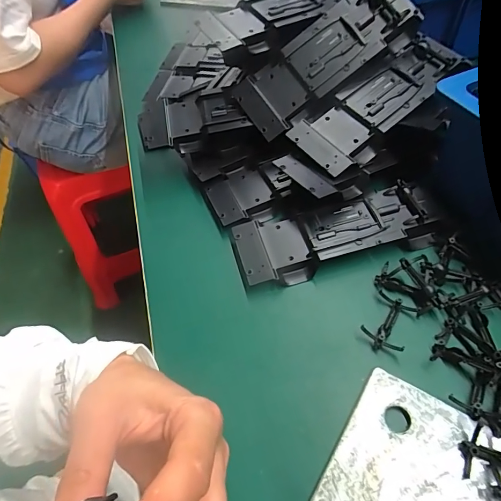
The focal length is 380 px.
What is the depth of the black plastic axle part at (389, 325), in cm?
31.6
